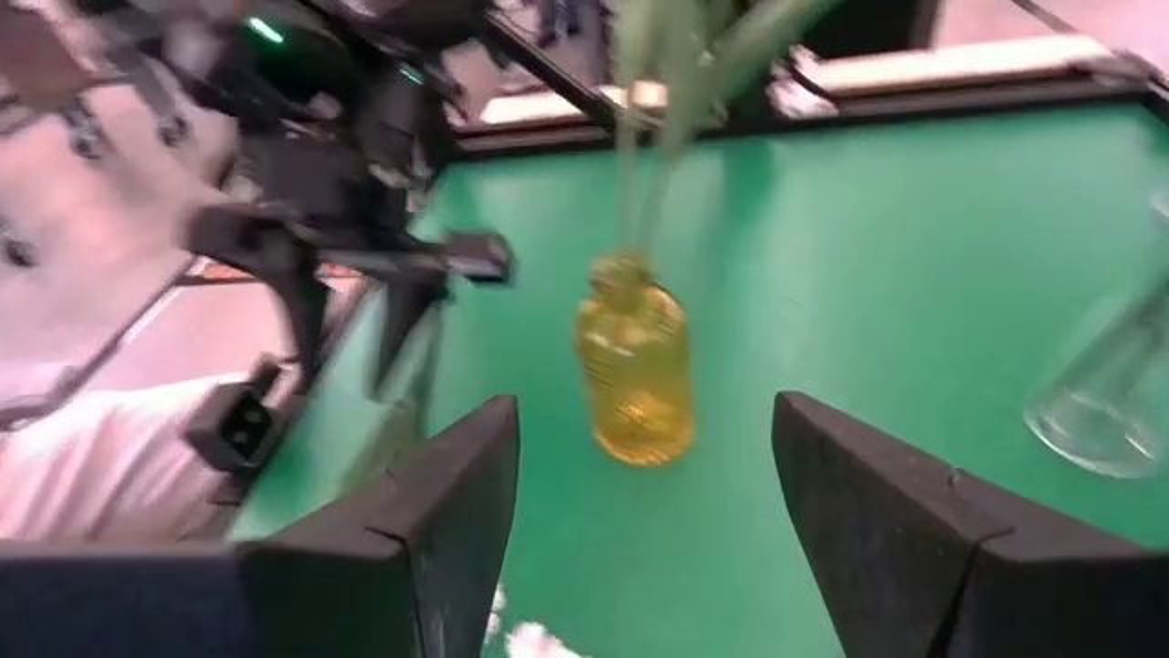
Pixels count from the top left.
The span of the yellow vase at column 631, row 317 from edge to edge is 0.060 meters.
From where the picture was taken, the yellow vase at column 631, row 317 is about 0.308 meters away.
